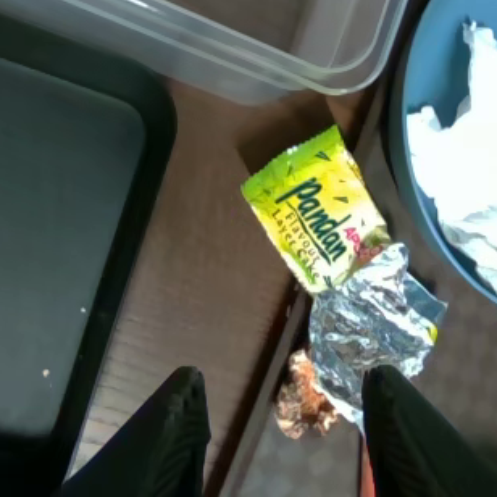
the snack wrapper at pixel [309, 199] - width = 52mm
camera-to-snack wrapper at pixel [309, 199] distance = 247mm
